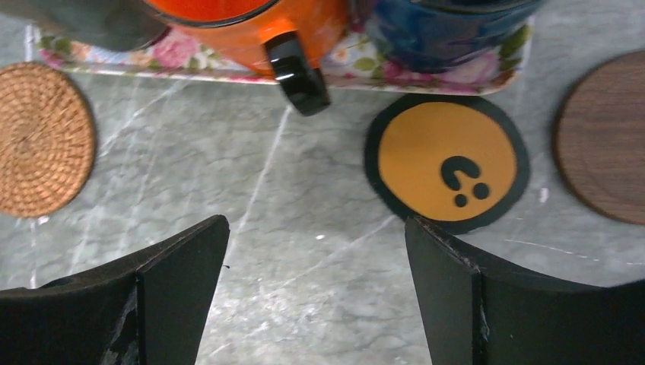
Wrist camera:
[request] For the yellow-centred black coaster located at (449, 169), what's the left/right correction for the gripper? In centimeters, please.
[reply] Right by 7 centimeters
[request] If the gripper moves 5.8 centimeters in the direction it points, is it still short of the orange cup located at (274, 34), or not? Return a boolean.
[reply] False
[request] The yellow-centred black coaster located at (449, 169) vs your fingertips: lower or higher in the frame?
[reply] Higher
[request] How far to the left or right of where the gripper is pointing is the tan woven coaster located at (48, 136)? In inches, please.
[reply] Left by 7 inches
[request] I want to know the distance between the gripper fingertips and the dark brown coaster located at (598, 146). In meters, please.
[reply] 0.16 meters
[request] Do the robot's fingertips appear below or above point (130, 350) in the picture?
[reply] Above
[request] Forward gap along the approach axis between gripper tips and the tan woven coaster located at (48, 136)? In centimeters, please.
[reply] 9 centimeters
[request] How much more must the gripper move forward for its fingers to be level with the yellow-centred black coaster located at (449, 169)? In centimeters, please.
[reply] 5 centimeters
